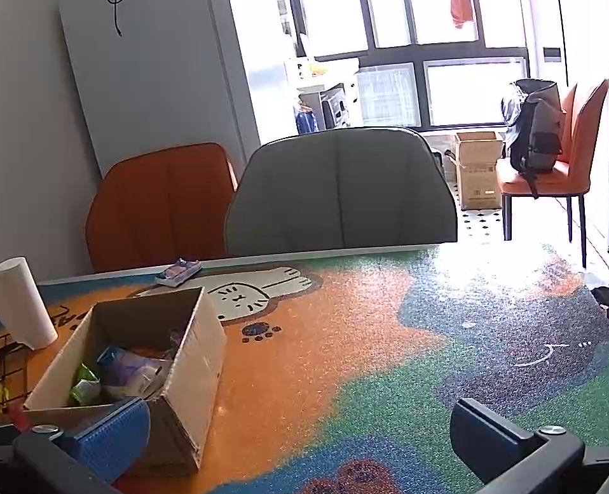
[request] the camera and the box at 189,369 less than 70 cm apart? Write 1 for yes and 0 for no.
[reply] 1
